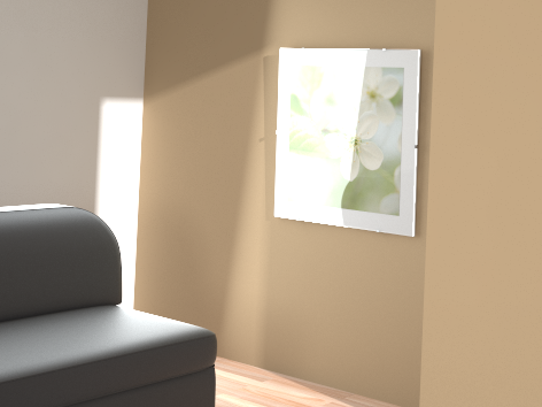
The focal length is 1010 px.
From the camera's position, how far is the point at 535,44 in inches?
34.6

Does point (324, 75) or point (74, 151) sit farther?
point (74, 151)

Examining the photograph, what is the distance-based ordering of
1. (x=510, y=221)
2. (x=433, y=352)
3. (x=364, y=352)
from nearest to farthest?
(x=510, y=221), (x=433, y=352), (x=364, y=352)

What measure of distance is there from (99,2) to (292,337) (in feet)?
6.52

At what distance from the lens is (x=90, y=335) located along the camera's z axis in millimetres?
3662

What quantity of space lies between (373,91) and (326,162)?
16.8 inches

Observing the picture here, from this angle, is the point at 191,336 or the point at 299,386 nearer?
the point at 191,336

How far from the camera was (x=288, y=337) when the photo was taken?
4967 millimetres

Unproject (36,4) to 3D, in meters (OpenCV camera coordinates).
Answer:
(-1.16, -0.99, 5.00)

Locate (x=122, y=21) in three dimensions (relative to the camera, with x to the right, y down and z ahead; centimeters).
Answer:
(-80, -98, 541)

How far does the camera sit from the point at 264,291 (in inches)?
199

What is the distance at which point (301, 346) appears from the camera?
4.92 m

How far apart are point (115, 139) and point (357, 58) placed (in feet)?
5.15

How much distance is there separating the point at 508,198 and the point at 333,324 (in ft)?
12.8

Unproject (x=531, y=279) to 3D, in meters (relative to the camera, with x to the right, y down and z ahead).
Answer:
(0.23, 0.07, 0.90)

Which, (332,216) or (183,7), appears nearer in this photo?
(332,216)

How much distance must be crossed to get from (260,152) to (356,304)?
0.90m

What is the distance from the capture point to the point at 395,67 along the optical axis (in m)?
4.41

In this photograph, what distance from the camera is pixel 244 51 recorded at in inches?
199

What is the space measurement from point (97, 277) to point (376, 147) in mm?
1326

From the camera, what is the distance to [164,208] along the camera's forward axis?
5510mm

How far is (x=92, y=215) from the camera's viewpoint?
4296mm

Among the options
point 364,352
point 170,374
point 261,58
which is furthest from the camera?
point 261,58
